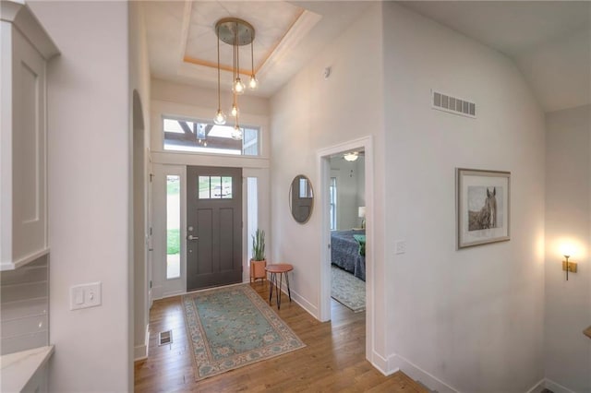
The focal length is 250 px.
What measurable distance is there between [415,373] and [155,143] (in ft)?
14.6

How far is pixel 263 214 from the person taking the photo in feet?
15.3

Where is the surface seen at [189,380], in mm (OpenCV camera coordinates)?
(-906, 1578, 2117)

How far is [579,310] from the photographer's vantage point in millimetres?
3312

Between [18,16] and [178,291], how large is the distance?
3.89 m

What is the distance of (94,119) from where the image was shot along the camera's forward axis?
1276mm

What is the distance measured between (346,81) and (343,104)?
243mm

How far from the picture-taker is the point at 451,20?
2.57m

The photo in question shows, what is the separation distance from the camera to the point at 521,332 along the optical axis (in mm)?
3336

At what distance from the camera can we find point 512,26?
2.64 meters

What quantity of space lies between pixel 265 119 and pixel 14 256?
4.17 meters

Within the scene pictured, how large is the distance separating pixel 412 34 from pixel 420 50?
0.17m

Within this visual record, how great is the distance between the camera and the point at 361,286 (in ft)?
14.3

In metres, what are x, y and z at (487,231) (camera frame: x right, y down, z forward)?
(2.31, 0.42, 2.98)

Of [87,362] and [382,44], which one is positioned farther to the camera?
[382,44]

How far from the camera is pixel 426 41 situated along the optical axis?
252 cm

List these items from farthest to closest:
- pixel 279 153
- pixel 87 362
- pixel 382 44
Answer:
pixel 279 153, pixel 382 44, pixel 87 362

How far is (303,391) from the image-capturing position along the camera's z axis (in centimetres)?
202

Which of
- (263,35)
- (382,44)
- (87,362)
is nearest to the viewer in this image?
(87,362)

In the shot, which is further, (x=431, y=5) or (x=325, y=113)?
(x=325, y=113)

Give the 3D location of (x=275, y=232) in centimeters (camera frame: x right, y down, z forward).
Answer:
(-36, 65, 453)

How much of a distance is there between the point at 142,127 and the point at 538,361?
19.7ft

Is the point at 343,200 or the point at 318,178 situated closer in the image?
the point at 318,178
